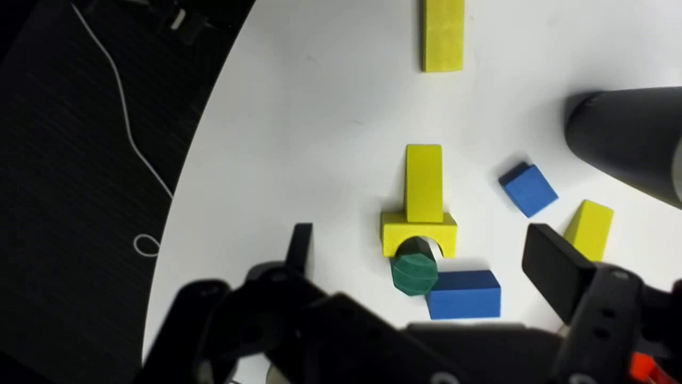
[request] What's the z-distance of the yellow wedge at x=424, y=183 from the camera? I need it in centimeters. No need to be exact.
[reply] 33
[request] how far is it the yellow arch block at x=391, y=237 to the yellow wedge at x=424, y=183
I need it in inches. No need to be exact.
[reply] 2
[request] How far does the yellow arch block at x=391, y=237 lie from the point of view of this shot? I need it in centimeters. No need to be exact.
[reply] 33
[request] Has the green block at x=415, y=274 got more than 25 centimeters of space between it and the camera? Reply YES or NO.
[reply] YES
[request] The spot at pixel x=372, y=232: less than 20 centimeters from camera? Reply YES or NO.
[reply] NO
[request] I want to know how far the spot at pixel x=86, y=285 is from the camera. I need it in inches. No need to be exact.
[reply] 47
